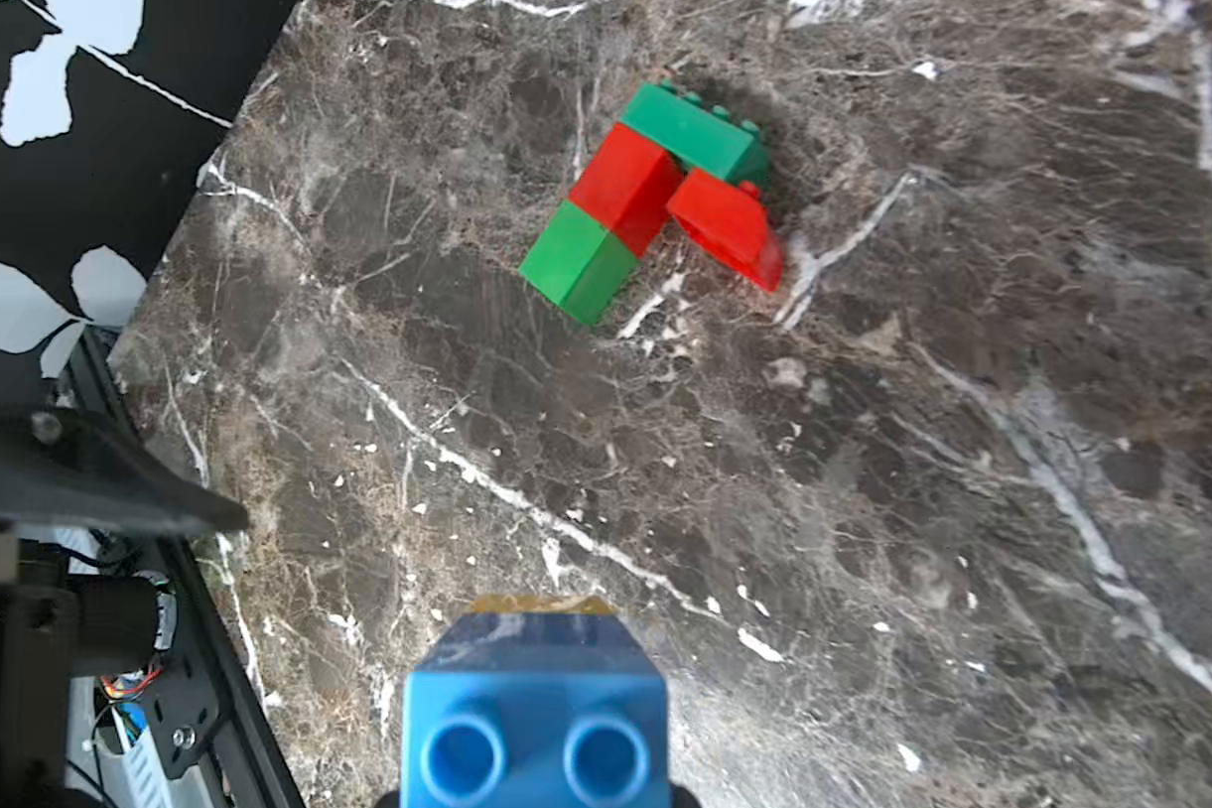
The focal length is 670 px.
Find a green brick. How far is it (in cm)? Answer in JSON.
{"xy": [576, 266], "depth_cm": 30.2}
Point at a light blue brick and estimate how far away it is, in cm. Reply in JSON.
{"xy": [536, 791], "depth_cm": 7.9}
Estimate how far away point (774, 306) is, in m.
0.281
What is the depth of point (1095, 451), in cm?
21.6
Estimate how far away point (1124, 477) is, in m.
0.212
